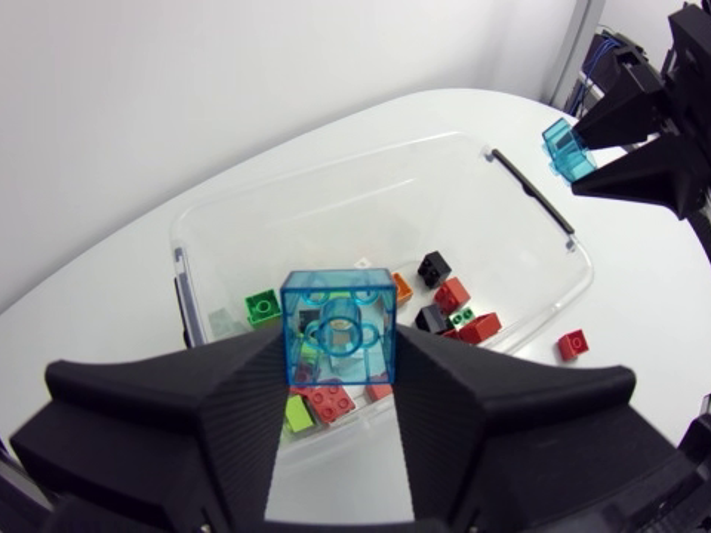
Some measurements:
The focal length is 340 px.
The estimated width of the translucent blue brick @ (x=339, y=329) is 30 millimeters.
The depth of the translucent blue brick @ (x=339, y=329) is 86 millimeters.
